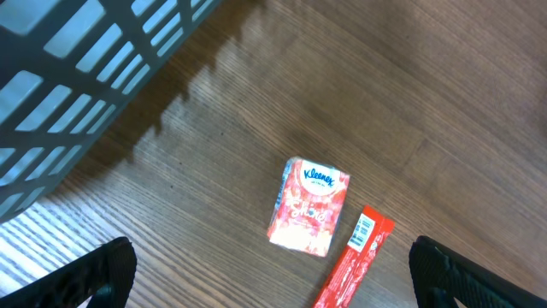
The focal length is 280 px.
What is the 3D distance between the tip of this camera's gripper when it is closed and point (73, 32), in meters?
0.12

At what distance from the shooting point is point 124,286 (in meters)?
0.09

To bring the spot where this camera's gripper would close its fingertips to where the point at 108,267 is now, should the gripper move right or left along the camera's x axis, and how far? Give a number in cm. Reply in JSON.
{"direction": "left", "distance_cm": 4.8}

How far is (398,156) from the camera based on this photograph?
0.914 feet

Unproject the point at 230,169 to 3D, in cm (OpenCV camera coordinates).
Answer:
(-4.0, 1.4, 25.5)

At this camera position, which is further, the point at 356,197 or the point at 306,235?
the point at 356,197

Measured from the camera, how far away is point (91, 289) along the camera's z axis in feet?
0.24

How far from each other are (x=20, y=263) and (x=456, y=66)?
450 millimetres

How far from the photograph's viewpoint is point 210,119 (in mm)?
254

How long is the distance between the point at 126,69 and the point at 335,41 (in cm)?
19.4

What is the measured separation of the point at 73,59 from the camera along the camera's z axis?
120 millimetres

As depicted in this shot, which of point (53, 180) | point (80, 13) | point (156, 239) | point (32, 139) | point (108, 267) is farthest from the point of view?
point (156, 239)

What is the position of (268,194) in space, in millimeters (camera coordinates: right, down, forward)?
(-5, 37, 259)

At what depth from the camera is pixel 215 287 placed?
0.820 feet

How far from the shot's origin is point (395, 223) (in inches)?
10.84

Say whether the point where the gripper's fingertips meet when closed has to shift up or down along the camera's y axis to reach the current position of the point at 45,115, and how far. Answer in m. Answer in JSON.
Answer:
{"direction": "up", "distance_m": 0.052}

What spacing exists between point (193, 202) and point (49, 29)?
0.17m

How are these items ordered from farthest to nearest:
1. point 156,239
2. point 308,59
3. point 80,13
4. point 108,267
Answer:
point 308,59, point 156,239, point 80,13, point 108,267

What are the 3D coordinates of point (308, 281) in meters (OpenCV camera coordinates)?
(0.033, 0.120, 0.261)

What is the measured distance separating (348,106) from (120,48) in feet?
0.66

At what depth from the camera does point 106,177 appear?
240 mm

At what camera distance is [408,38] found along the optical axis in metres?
0.28

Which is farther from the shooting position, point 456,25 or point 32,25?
point 456,25

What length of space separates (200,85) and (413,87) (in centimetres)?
21.3

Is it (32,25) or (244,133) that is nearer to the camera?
(32,25)

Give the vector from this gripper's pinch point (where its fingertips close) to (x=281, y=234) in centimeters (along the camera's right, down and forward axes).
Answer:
(0.7, 3.3, 13.7)

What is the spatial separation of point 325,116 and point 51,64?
0.21 m
